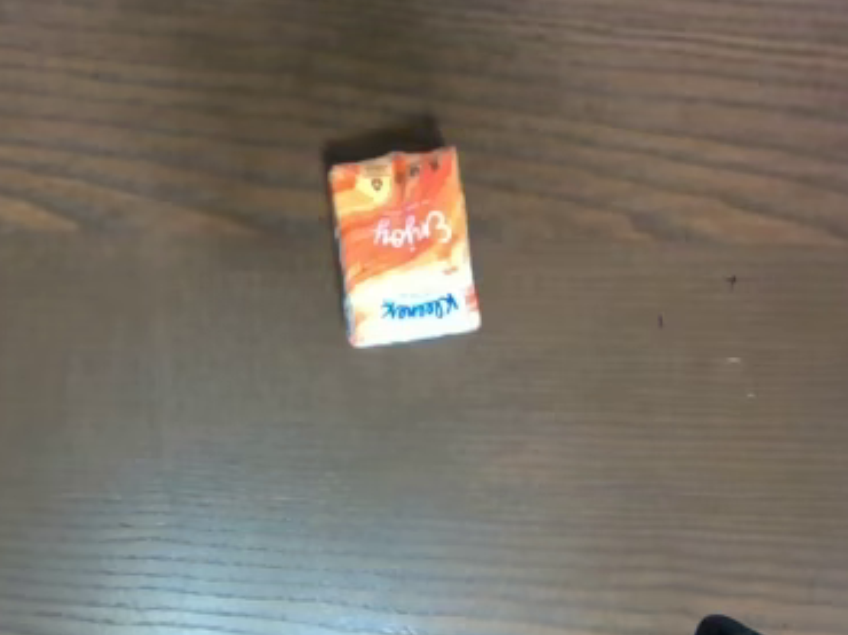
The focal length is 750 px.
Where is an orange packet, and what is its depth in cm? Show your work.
Position in the image: (397, 191)
Opposite edges: (391, 154), (415, 338)
Apparent size = sqrt((415 - 391)^2 + (338 - 154)^2) = 186 px
Real size: about 7.5 cm
Distance from the camera = focal length * real size / apparent size = 750 * 7.5 / 186 = 30.2 cm
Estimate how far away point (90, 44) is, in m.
0.316
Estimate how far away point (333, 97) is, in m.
0.322
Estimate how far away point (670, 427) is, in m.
0.332
